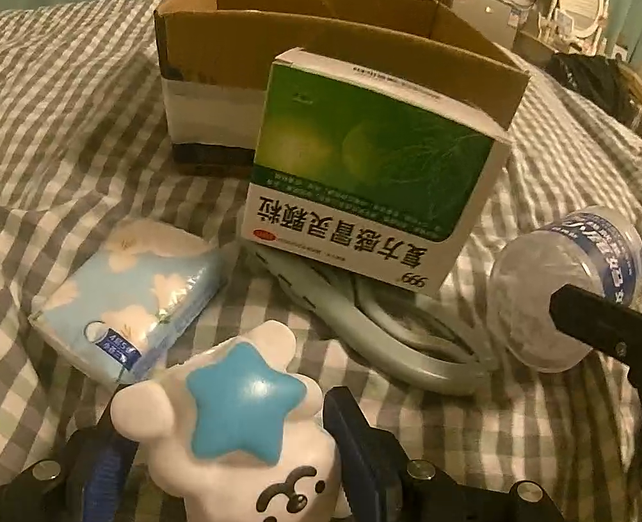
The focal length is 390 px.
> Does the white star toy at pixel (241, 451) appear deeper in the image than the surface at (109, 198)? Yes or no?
No
